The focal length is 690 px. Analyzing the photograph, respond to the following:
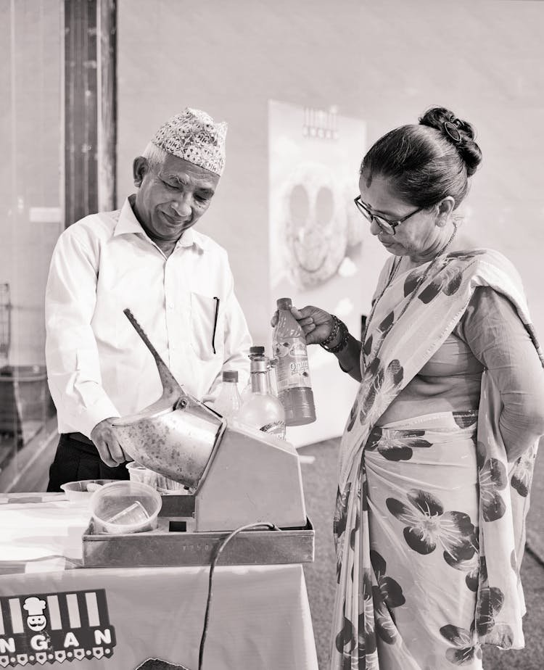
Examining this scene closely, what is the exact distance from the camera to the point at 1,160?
2.50 metres

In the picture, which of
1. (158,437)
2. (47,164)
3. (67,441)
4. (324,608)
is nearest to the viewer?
(158,437)

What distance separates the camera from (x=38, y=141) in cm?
306

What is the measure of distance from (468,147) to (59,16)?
2.78 metres

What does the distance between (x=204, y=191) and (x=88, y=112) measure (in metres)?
2.64

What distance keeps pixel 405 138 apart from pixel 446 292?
0.32 metres

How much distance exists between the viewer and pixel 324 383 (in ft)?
16.1

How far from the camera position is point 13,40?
8.29ft

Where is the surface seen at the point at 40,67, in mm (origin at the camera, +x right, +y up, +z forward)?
(-1011, 1169, 3027)

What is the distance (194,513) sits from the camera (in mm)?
1170

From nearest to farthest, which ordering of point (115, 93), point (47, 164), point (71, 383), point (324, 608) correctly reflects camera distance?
point (71, 383) < point (324, 608) < point (47, 164) < point (115, 93)

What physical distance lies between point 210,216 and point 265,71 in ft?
3.69

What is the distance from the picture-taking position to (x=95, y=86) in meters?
4.13

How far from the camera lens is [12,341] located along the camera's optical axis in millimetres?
2828

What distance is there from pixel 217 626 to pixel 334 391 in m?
3.86

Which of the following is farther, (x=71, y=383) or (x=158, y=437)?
(x=71, y=383)

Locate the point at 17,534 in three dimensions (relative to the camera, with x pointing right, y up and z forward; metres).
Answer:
(-0.47, -0.37, 1.27)

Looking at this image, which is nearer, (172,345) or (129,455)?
(129,455)

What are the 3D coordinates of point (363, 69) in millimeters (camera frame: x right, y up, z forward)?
(690, 1993, 5219)

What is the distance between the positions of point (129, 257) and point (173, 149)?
311mm

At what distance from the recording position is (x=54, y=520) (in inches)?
52.6

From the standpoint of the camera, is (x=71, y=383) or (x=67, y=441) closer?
(x=71, y=383)

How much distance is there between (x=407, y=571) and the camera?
4.67 feet
